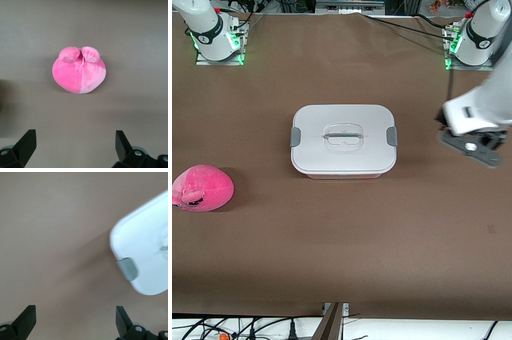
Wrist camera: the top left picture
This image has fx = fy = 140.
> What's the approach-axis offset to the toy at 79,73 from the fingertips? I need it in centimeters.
Still 25.2 cm.
